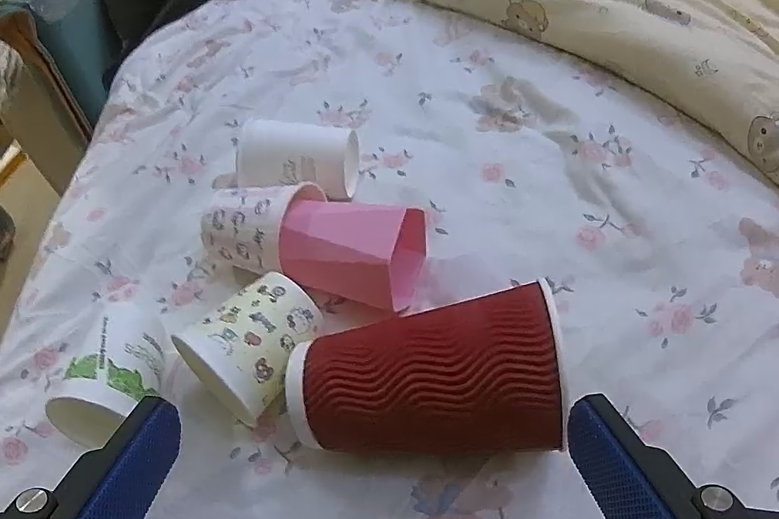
Moving a pointer leftward across the image, is the green-print cup near 115,366 reached after the red ribbed cup near 467,376?
Answer: Yes
If a spotlight sweeping sideways lit the printed white cup near 240,345 first and then the red ribbed cup near 467,376, which way was it moving, left or right?
Answer: Right
Suppose the green-print cup near 115,366 is to be moved into the printed white cup near 240,345's column of the photo. Is the needed shift toward the left?
Answer: No
